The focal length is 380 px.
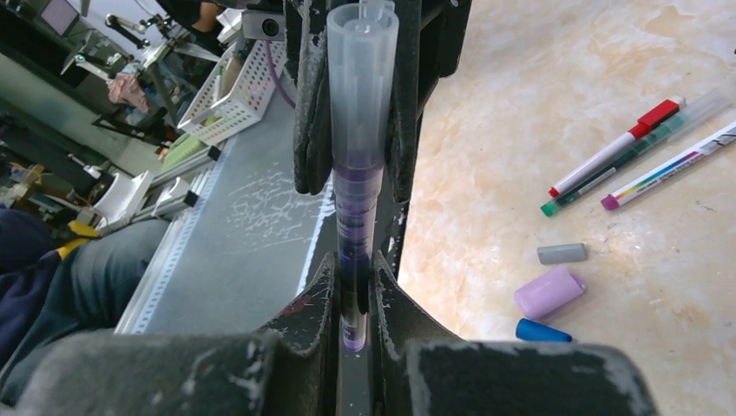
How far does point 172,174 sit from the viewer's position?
89.4cm

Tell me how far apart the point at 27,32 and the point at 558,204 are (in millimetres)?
4728

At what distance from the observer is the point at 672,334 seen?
8.38 inches

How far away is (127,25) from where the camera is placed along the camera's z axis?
247.8 cm

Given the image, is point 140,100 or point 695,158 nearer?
point 695,158

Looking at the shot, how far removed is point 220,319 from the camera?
0.488 meters

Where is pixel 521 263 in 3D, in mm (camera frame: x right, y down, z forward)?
(118, 41, 290)

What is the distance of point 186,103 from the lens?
3587mm

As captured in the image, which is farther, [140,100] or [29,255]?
[140,100]

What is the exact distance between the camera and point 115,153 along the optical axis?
13.204 feet

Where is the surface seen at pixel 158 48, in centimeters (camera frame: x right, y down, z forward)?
(-143.7, -110.8, 254.2)

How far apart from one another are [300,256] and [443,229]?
0.186m

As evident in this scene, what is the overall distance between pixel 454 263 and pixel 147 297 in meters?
0.582

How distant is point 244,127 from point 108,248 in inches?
15.97

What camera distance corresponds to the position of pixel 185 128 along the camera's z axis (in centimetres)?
81.9

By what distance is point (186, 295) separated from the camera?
1.889 ft

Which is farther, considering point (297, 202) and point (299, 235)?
point (297, 202)
